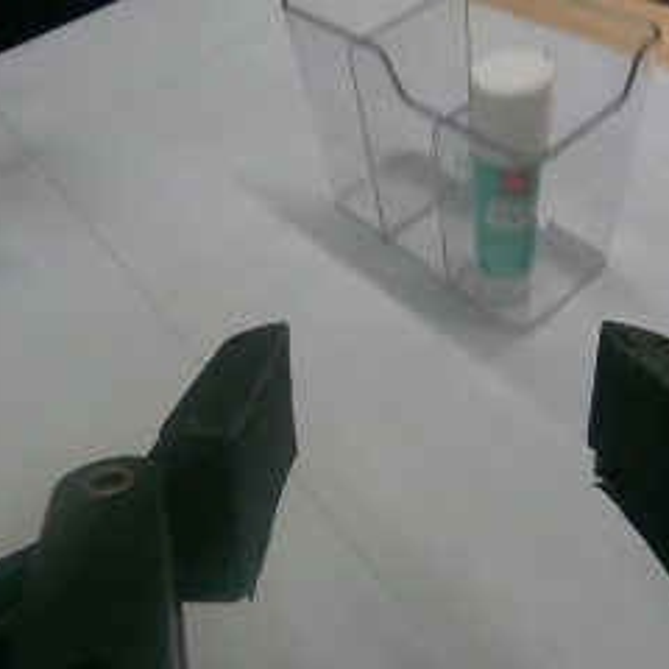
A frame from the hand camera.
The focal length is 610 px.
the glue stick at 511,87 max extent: 3.6 inches.
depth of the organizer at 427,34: 9.6 inches.
